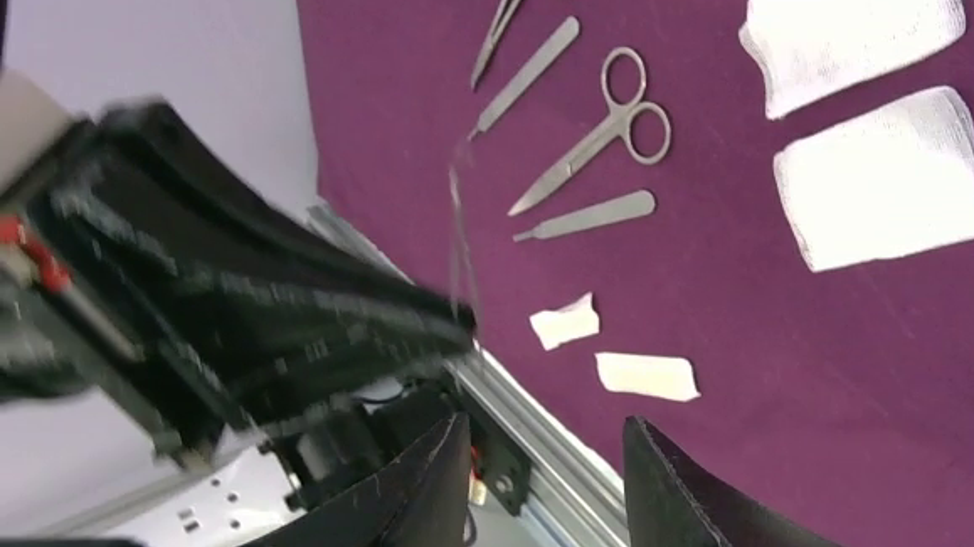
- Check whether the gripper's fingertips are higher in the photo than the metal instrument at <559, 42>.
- No.
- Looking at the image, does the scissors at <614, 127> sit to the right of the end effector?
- yes
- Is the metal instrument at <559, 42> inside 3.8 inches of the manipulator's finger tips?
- no
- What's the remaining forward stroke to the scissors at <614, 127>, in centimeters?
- About 19.2 centimeters, forward only.
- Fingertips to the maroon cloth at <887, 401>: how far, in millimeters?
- I estimate 158 millimeters.
